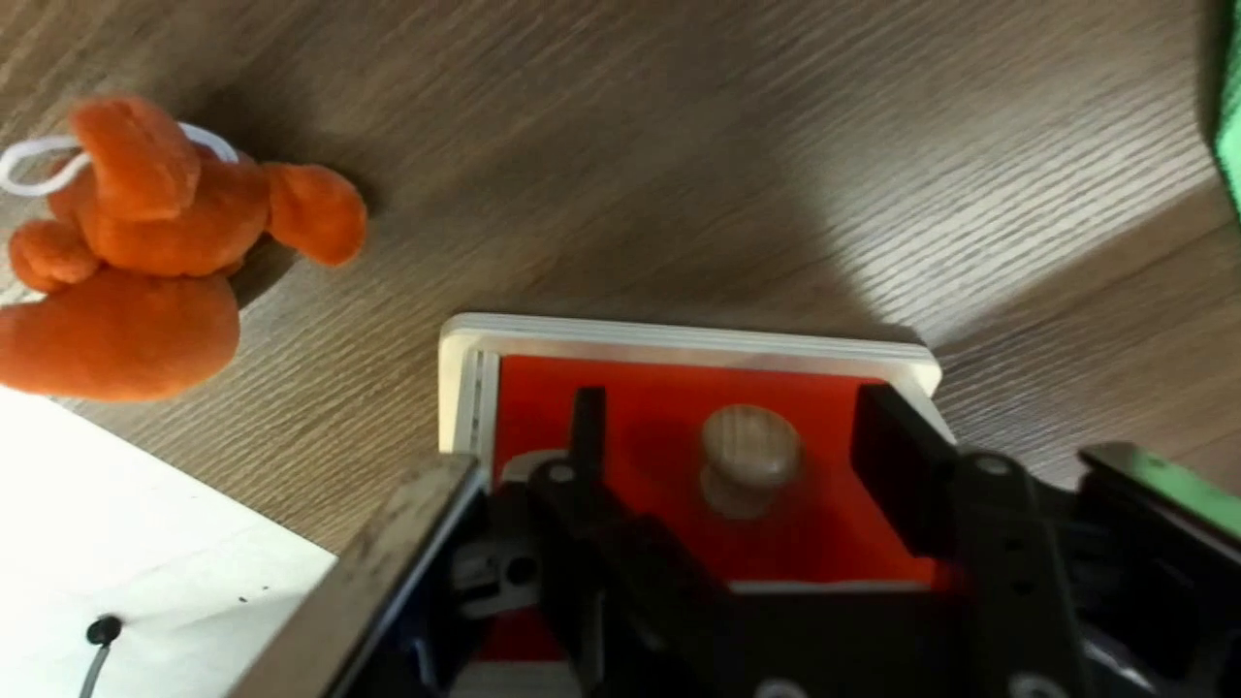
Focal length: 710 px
If the round wooden knob slides right in the image, does the sideways gap between it and the lumpy orange-red plush toy get smaller?
=> No.
If the lumpy orange-red plush toy started tipping sideways toward the round wooden knob, which side of the lumpy orange-red plush toy, left or right as the camera sees it, would need a brace?
=> Right.
If the items were numbered upward starting from the bottom of the picture, which of the lumpy orange-red plush toy or the round wooden knob gets the smaller number?
=> The round wooden knob.
